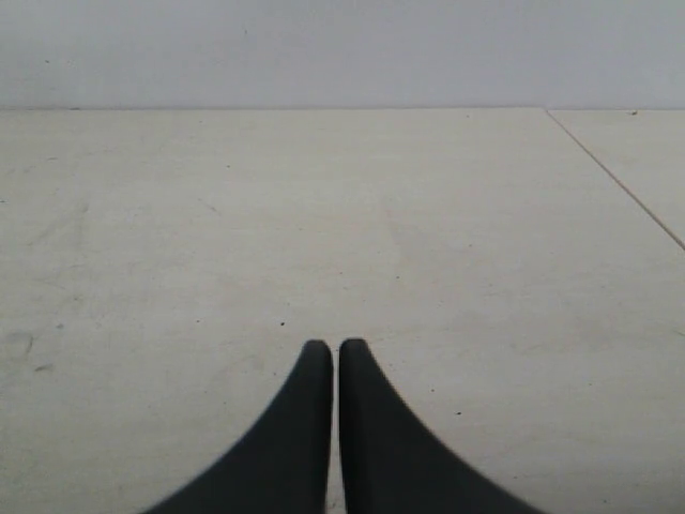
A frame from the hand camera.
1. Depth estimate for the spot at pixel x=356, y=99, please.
660 mm or so.
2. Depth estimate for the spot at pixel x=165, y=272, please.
405 mm or so.
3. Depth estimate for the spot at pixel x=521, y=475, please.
283 mm or so.
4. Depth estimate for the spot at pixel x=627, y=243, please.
464 mm or so.
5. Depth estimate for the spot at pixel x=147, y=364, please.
333 mm or so.
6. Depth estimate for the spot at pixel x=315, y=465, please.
70 mm or so.
